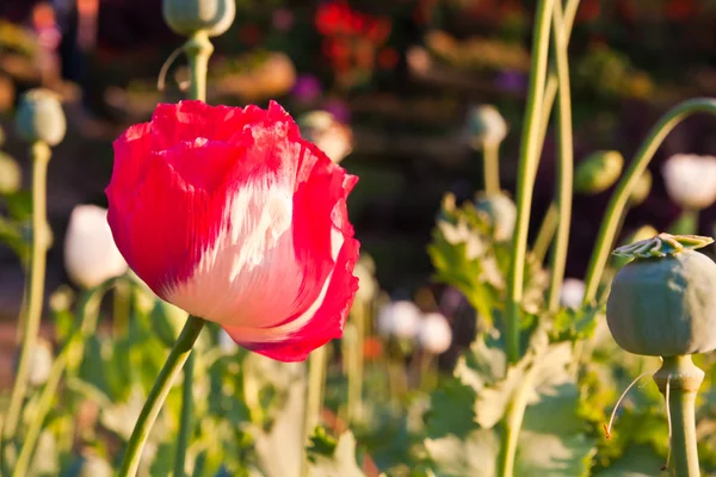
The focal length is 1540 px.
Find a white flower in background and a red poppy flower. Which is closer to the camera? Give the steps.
White flower in background: at (91, 248), depth ≈ 101.8 cm
Red poppy flower: at (238, 223), depth ≈ 53.3 cm
Depths: 53.3 < 101.8
Closer: red poppy flower
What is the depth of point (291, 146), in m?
0.54
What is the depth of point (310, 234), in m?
0.54
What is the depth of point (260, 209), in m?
0.54
